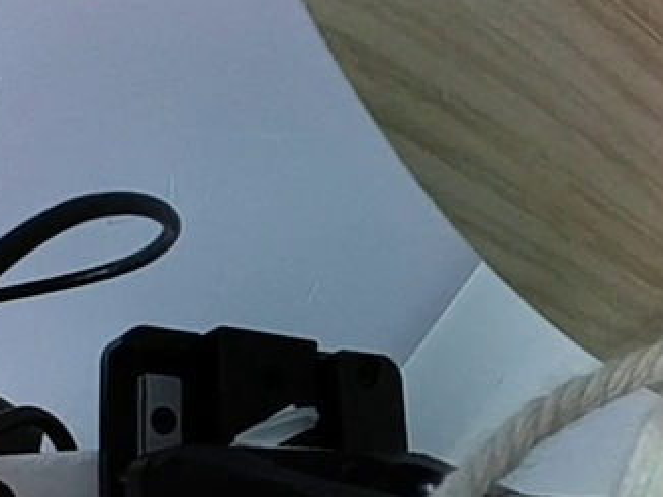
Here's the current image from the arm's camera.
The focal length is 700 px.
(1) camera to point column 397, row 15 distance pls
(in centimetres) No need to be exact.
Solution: 8 cm.
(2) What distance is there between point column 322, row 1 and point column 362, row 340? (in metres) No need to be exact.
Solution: 0.45 m.
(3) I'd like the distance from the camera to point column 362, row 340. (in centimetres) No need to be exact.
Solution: 52 cm.
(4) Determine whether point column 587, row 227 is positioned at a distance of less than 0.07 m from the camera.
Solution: No.
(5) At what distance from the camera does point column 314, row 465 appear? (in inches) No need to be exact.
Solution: 5 in.
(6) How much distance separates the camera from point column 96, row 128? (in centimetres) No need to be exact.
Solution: 45 cm.
